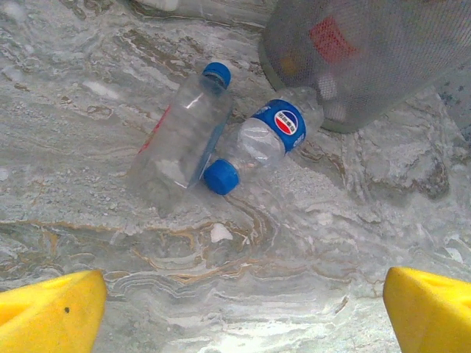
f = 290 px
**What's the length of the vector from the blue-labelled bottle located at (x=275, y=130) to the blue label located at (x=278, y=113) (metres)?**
0.021

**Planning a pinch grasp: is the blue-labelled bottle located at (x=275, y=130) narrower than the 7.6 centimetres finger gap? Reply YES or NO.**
YES

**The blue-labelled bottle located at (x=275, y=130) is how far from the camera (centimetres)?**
27.8

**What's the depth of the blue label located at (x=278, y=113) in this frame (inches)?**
11.3

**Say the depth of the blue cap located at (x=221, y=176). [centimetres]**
25.8

